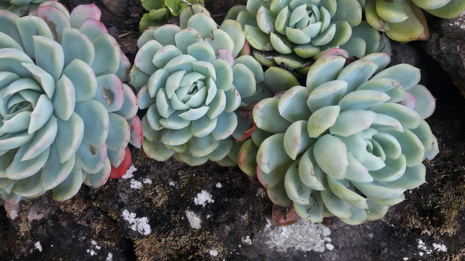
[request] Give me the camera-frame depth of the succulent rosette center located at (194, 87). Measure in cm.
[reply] Seen from the camera, the succulent rosette center located at (194, 87) lies at a depth of 21.8cm.
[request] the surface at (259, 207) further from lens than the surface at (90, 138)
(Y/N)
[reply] Y
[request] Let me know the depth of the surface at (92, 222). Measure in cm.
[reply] The distance from the camera to the surface at (92, 222) is 29.2cm.
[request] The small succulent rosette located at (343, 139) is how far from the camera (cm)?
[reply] Measured from the camera, the small succulent rosette located at (343, 139) is 20.1cm away.
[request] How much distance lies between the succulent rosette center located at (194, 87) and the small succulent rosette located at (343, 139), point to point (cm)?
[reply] The succulent rosette center located at (194, 87) and the small succulent rosette located at (343, 139) sit about 8.1cm from each other.
